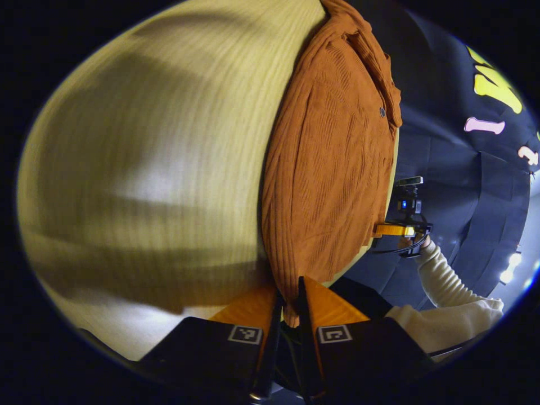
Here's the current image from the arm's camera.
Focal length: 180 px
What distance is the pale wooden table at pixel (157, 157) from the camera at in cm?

7.1 cm

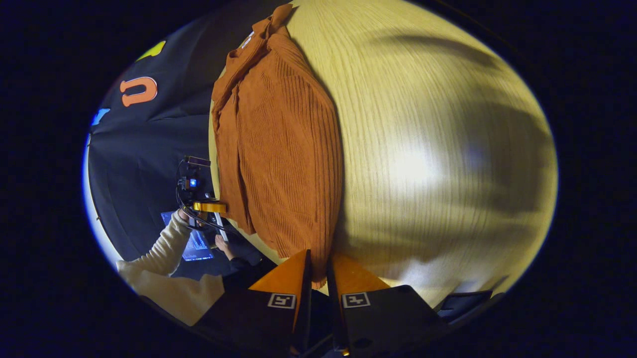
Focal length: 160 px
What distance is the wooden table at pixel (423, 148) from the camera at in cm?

7.3 cm

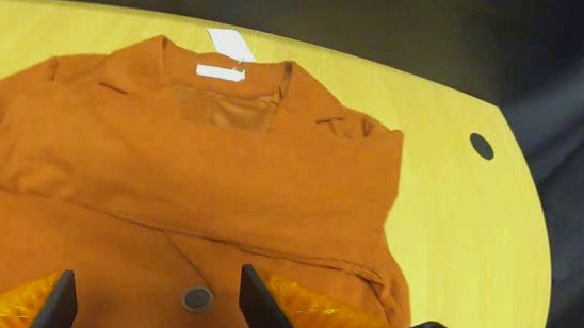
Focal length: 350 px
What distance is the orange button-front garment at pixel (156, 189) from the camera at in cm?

26.7 cm

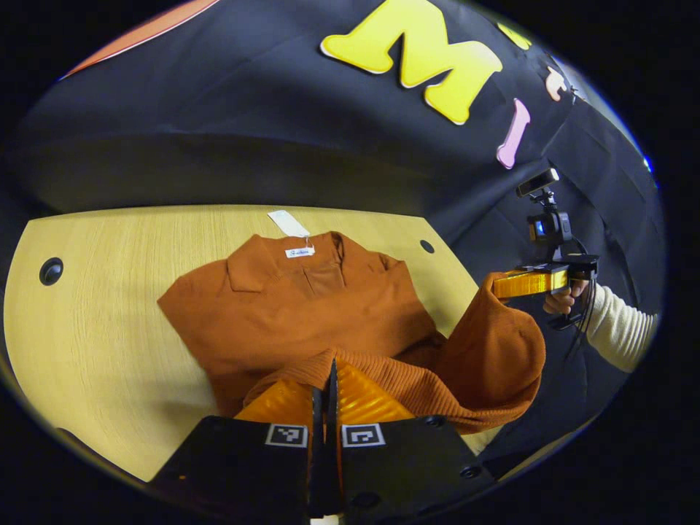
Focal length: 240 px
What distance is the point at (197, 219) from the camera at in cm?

26.5 cm

